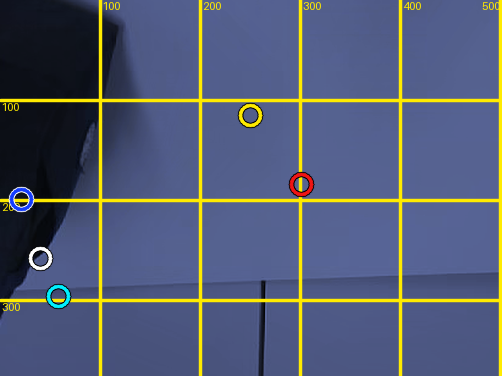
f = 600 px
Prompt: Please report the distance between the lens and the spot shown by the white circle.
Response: ~60.6 cm.

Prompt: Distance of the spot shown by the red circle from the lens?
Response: ~51.8 cm.

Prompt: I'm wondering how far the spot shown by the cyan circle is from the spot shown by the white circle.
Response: ~13.2 cm.

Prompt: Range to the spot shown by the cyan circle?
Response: ~72.3 cm.

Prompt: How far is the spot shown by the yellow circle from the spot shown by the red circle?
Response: ~9.1 cm.

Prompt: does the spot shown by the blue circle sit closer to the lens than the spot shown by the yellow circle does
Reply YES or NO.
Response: YES.

